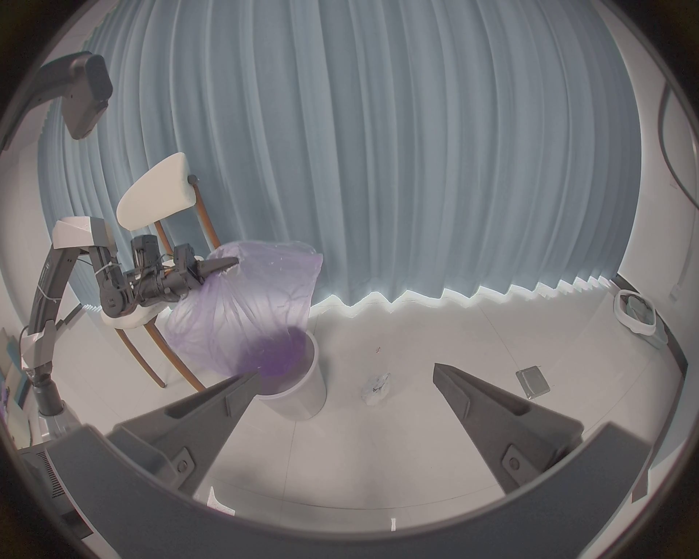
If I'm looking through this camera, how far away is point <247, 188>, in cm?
63.5

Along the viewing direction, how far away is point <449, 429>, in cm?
42.1

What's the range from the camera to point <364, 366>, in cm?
64.2

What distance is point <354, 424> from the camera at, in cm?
47.1

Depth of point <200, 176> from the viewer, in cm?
58.2

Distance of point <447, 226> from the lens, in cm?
68.9

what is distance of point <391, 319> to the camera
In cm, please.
82.0

